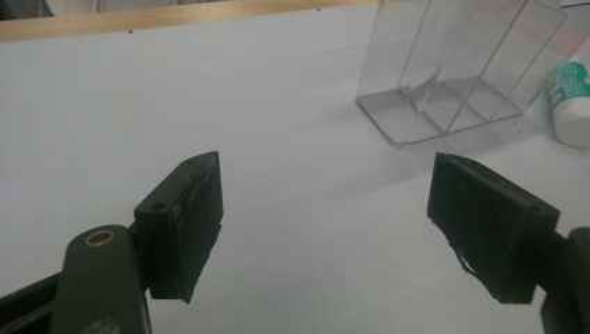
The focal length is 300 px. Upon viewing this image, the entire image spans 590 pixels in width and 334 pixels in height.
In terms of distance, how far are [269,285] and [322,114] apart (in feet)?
0.428

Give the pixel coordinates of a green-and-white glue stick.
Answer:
(573, 98)

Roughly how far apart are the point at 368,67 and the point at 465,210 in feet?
0.504

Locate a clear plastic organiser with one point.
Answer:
(451,66)

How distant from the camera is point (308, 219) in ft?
0.538

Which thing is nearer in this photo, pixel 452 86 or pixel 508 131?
pixel 452 86

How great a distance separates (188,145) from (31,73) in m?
0.156

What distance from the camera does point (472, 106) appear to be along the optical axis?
20.0cm

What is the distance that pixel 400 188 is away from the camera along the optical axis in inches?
7.16

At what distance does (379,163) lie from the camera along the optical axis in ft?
0.639

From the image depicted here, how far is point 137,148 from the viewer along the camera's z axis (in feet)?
0.625

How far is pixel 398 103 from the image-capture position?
0.655ft

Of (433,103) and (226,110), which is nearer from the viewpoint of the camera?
(433,103)

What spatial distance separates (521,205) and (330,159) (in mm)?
132

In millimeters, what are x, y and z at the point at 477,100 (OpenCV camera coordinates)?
(121, -44, 198)

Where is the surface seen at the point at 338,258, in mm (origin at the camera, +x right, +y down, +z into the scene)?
(22, 45, 150)

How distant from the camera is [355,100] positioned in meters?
0.238

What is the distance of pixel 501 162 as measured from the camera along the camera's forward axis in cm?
20.2
